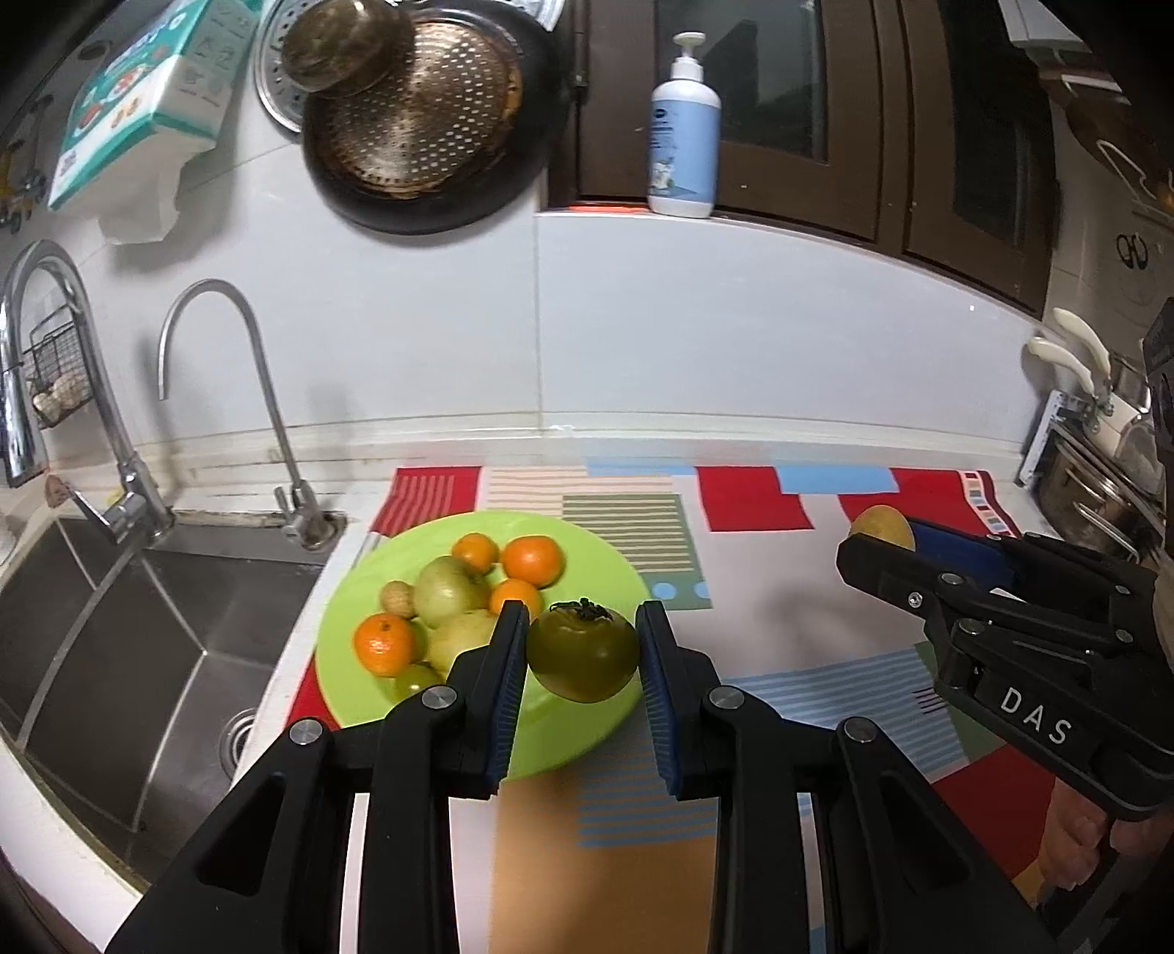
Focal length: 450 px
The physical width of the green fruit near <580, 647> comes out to 0.03 m.
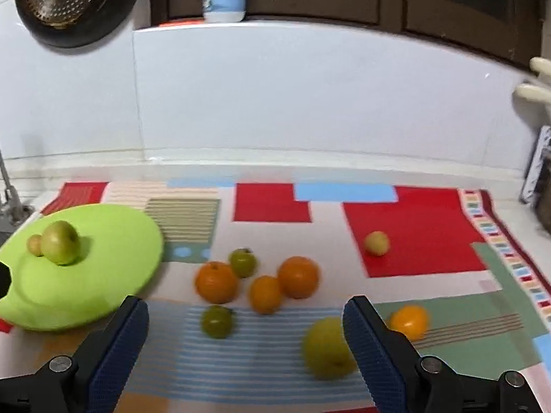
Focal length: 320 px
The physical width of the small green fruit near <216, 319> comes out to 0.03 m.
